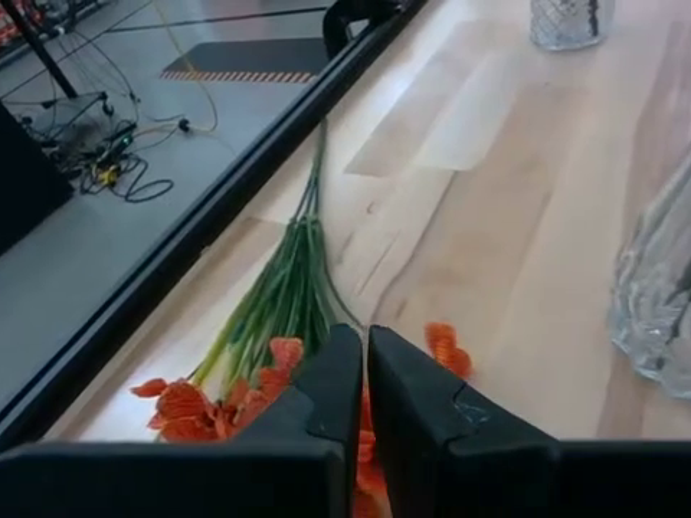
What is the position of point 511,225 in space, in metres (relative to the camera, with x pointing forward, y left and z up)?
(0.244, -0.085, 0.017)

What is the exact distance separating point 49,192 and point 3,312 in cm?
68.2

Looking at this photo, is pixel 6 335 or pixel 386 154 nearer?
pixel 386 154

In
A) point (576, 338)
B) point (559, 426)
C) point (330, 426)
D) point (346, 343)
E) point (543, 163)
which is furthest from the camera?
point (543, 163)

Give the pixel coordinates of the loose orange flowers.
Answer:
(235, 389)

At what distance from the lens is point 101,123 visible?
2848 millimetres

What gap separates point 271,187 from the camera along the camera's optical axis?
12.91 inches

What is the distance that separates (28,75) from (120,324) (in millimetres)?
4589

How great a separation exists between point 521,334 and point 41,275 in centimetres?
215.2

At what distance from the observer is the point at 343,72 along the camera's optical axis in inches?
15.52

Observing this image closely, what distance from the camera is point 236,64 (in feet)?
9.48

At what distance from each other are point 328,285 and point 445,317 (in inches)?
2.51

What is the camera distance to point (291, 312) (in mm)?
223

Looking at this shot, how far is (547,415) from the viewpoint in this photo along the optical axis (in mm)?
175

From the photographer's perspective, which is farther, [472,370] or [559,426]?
[472,370]

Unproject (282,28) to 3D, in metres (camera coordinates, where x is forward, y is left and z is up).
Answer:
(3.106, 0.423, 1.547)

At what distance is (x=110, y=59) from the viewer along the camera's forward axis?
3724mm

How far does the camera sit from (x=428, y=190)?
0.919 feet
